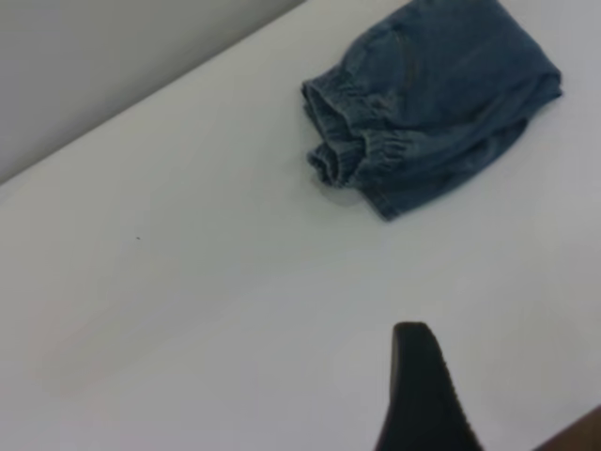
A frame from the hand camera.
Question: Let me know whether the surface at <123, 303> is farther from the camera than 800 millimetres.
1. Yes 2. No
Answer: 2. No

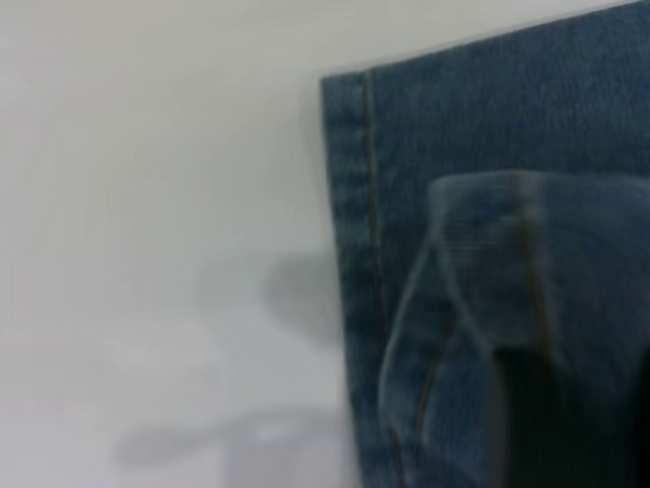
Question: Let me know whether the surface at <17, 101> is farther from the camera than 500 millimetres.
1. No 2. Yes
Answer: 1. No

